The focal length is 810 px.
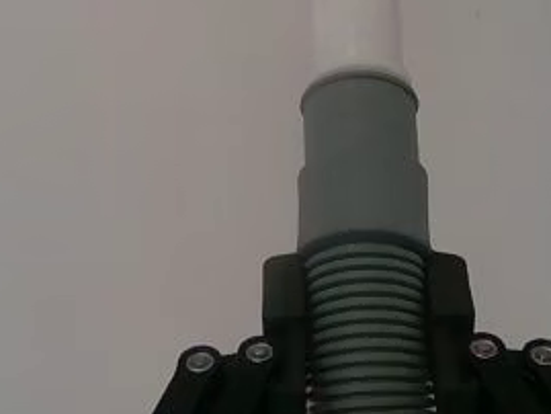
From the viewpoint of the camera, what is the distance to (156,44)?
0.458 metres

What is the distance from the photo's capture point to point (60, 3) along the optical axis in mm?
443

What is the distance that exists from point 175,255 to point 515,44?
224 millimetres

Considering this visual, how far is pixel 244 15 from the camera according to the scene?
1.564 ft

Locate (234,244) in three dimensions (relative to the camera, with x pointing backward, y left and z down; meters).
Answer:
(-0.454, 0.022, 0.021)

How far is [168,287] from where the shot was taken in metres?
0.436

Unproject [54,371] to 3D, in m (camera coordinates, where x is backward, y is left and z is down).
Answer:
(-0.415, 0.110, 0.083)

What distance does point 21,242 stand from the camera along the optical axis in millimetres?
420

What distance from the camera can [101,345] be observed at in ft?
1.382

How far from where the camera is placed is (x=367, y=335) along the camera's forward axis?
0.152 meters

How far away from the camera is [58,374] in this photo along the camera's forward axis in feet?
1.362

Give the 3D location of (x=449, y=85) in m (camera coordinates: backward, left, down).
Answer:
(-0.322, -0.071, -0.049)

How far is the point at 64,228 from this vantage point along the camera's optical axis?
426 mm
